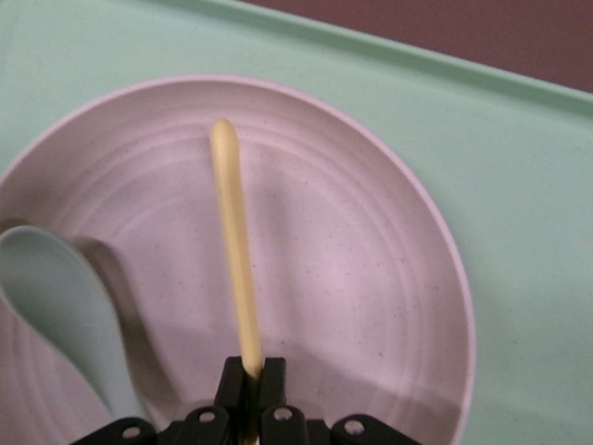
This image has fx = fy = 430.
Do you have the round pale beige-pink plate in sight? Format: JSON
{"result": true}
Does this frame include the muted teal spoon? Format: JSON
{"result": true}
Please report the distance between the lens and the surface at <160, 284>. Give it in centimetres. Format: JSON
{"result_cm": 17.9}
